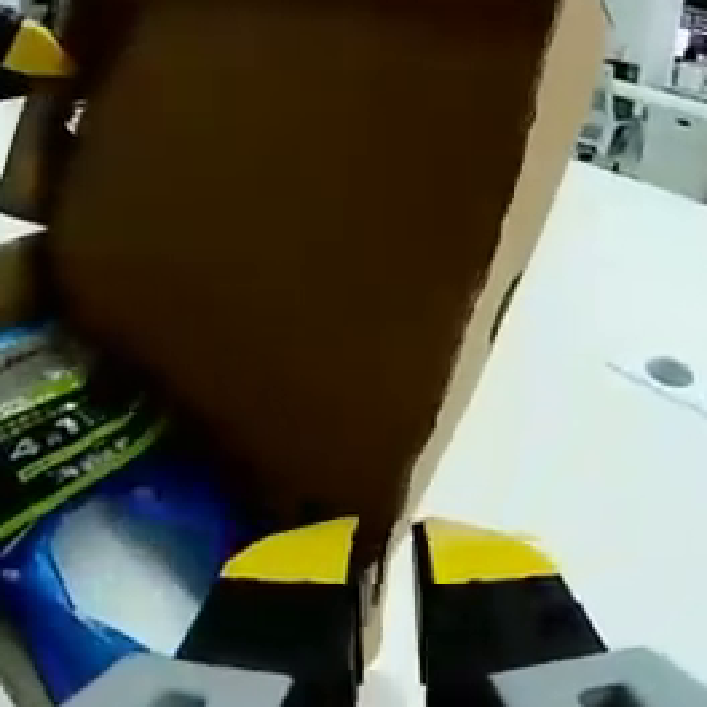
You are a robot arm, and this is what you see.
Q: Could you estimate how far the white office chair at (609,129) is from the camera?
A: 295.8 cm
